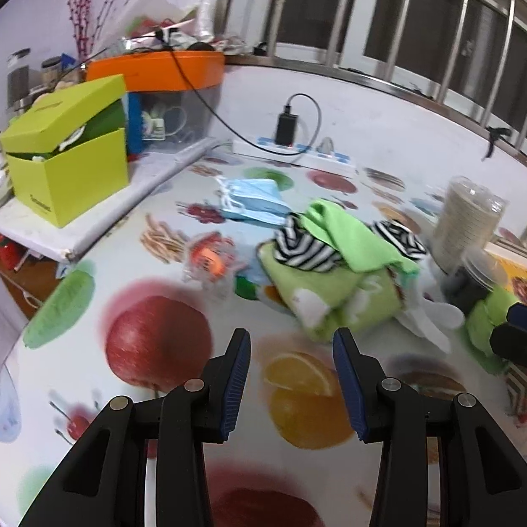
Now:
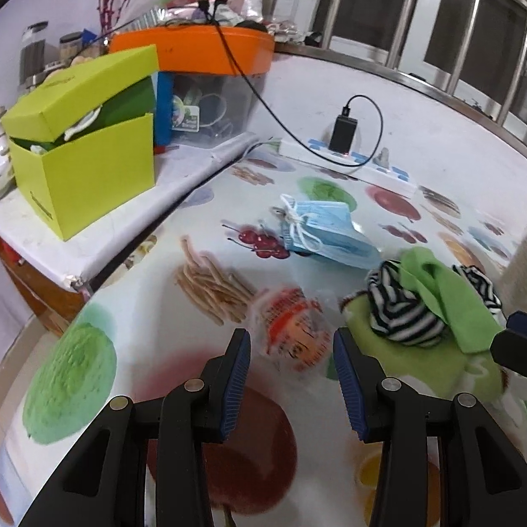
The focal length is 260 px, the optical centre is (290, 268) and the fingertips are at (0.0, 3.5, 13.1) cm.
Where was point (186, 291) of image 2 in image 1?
[146, 246]
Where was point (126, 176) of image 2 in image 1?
[106, 177]
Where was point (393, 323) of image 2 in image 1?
[291, 253]
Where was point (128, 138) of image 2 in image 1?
[107, 148]
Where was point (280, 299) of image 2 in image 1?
[204, 239]
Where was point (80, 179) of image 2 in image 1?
[73, 180]
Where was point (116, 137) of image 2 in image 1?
[98, 147]
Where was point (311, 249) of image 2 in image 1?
[238, 212]
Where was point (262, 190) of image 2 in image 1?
[211, 179]
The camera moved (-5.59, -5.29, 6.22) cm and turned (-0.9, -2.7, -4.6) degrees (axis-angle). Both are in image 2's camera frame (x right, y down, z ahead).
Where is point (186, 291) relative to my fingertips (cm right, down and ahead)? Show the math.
Same point in image 1: (146, 246)
Lens distortion: too large to triangulate
Estimated depth ≈ 17.2 cm
Right of the camera ≈ -7.3 cm
Down from the camera ≈ 1.6 cm
From the fingertips = (right, down, depth) − fingertips = (-7.3, 1.6, 17.2) − (0.0, 3.5, 13.1) = (-7.3, -1.9, 4.1) cm
Is that point where the fingertips would close? no
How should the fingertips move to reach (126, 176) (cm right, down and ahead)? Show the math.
Same point in image 1: (106, 177)
Lens distortion: too large to triangulate
Estimated depth ≈ 23.5 cm
Right of the camera ≈ -18.3 cm
Down from the camera ≈ -10.3 cm
From the fingertips = (right, down, depth) − fingertips = (-18.3, -10.3, 23.5) − (0.0, 3.5, 13.1) = (-18.3, -13.8, 10.4) cm
Is that point where the fingertips would close? no
